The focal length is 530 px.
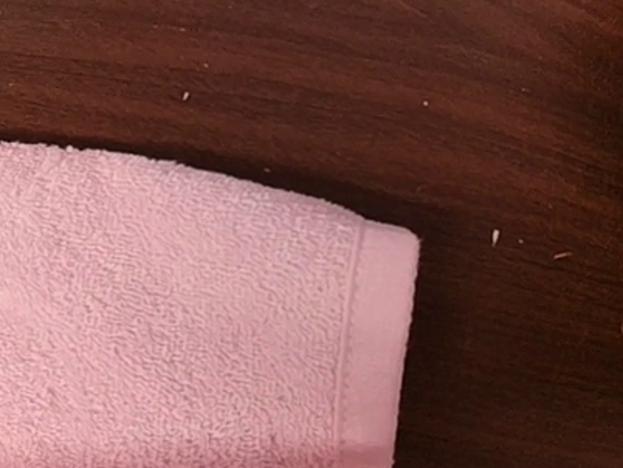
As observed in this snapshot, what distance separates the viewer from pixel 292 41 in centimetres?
17.1

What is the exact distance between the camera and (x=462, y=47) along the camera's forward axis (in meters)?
0.176

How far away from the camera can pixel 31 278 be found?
0.438 feet

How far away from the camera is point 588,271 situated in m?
0.152

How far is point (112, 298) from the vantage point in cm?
13.2

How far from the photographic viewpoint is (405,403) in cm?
13.7

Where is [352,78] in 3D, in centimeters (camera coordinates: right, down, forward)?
(1.3, -5.1, 16.8)

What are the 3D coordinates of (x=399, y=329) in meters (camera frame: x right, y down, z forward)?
(0.021, 0.023, 0.126)

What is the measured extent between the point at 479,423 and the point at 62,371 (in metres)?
0.116

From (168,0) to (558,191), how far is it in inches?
6.01

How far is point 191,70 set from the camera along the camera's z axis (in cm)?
16.6

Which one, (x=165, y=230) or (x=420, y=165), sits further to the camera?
(x=420, y=165)

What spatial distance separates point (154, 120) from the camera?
0.523 ft

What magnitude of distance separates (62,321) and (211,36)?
10.3 cm

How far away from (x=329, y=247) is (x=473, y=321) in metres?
0.050

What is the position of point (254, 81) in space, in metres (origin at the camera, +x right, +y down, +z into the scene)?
(-0.019, -0.049, 0.165)

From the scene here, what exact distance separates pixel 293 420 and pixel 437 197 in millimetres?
78

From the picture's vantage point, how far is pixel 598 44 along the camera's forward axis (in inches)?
7.21

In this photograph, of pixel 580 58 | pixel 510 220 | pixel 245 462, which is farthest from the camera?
pixel 580 58

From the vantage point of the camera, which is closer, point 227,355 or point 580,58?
point 227,355

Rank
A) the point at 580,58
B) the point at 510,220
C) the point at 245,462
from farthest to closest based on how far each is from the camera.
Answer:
the point at 580,58 > the point at 510,220 > the point at 245,462

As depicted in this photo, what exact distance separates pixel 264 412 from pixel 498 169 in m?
0.103

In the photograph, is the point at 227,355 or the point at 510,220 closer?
the point at 227,355
